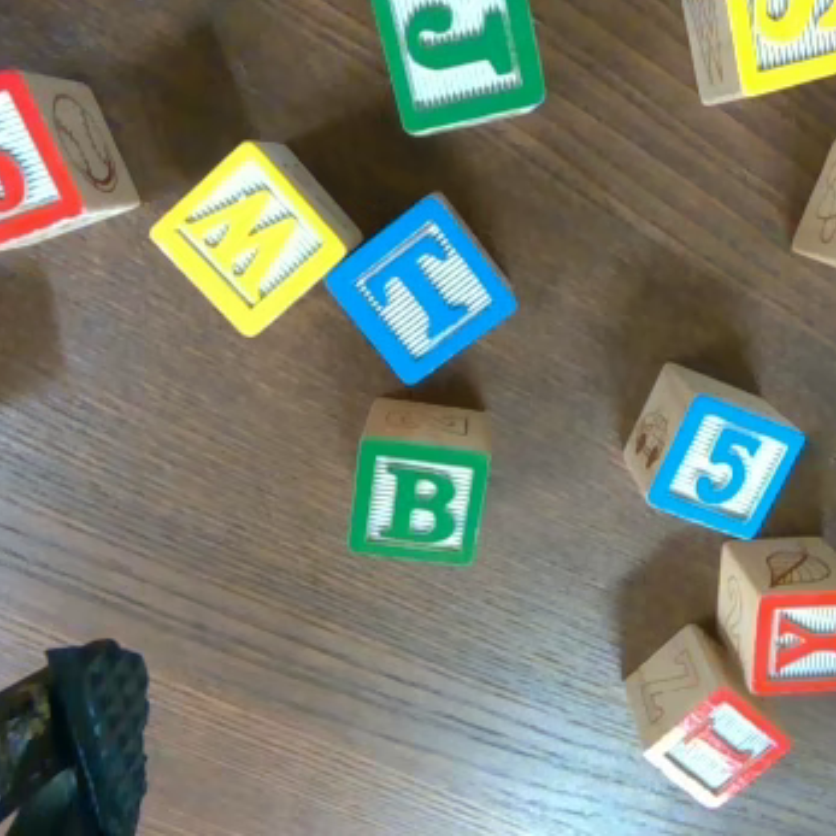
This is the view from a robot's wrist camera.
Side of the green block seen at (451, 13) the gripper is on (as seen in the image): right
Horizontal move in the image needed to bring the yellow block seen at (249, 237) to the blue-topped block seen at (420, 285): right.
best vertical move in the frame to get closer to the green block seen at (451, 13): up
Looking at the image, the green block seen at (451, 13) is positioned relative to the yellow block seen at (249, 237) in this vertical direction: up.
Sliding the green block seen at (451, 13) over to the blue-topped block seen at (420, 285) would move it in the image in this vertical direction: down.
